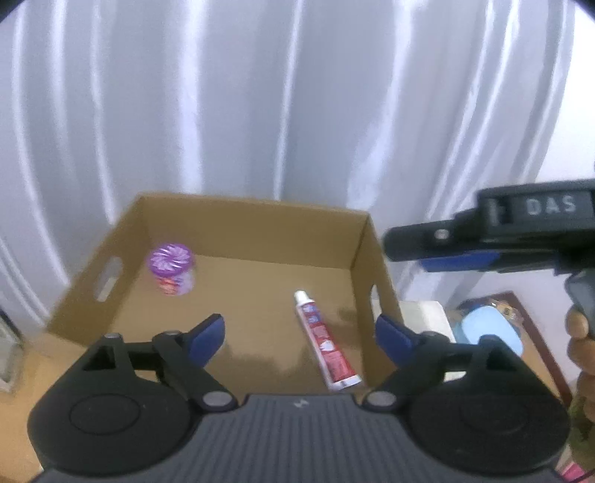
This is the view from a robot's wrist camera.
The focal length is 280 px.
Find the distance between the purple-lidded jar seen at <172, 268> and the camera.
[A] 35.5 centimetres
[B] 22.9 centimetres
[A]
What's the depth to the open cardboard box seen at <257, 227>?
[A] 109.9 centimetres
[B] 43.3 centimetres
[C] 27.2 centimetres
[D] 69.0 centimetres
[B]
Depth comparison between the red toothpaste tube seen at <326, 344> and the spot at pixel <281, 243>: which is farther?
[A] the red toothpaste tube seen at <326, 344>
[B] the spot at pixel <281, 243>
[B]
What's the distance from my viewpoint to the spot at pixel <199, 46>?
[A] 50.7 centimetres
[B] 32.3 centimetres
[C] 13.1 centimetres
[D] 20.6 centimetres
[B]
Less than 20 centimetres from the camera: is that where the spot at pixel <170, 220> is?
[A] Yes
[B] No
[B]
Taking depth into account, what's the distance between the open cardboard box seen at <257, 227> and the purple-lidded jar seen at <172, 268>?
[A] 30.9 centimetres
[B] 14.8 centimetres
[B]
